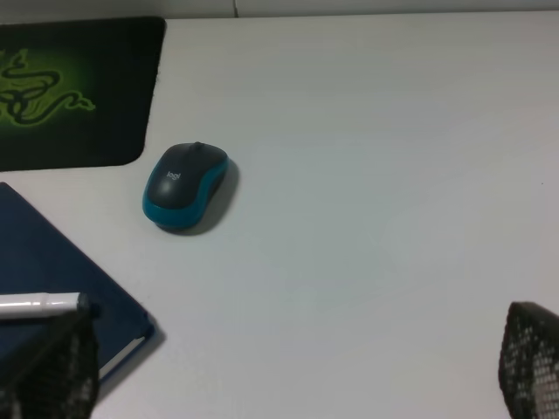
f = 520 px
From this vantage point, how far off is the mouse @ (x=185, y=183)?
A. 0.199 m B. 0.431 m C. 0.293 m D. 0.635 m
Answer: B.
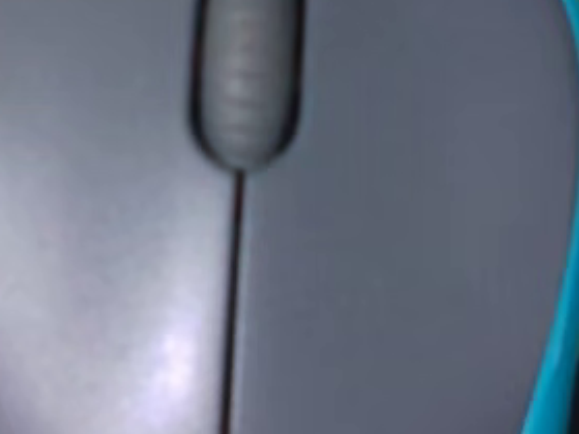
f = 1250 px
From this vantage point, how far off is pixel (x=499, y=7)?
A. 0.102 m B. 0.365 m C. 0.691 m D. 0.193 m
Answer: A.
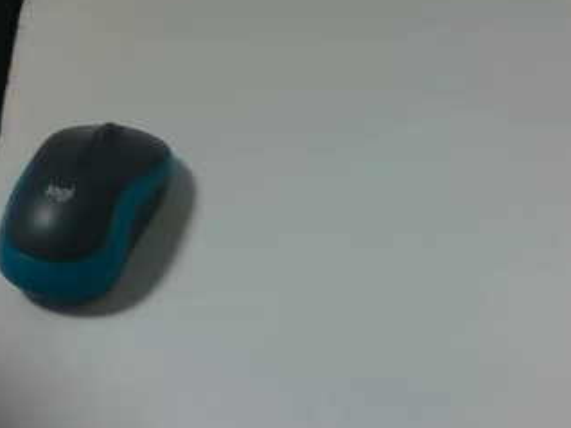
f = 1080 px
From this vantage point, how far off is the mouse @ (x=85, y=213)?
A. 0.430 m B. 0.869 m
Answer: A.
